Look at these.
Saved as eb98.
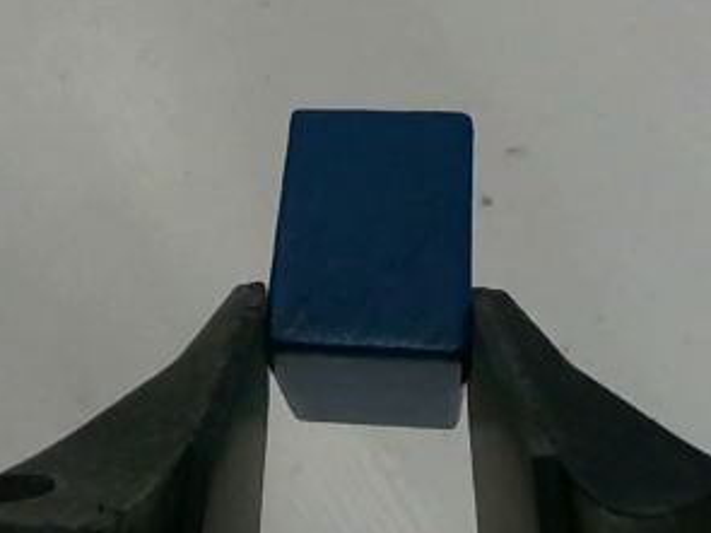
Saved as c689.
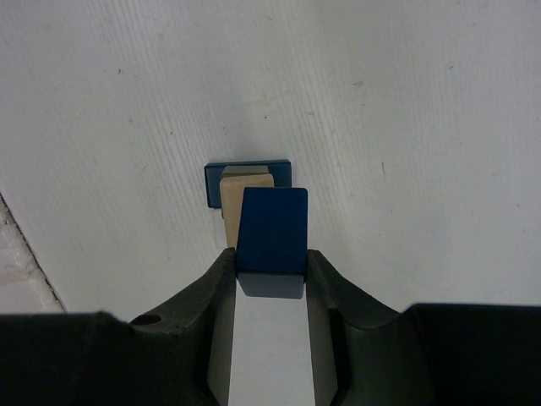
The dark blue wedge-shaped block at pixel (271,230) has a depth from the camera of 140 millimeters.
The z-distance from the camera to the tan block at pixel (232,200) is 193 millimeters.
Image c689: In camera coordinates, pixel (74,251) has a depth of 248 millimeters.
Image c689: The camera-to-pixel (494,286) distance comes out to 271 millimeters.
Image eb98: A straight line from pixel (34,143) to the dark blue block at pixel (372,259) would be 273 millimeters long.
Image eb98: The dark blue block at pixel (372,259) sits 139 millimeters from the camera.
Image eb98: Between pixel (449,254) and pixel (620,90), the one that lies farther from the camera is pixel (620,90).
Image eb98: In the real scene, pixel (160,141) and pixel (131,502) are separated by 330 millimeters, point to point.
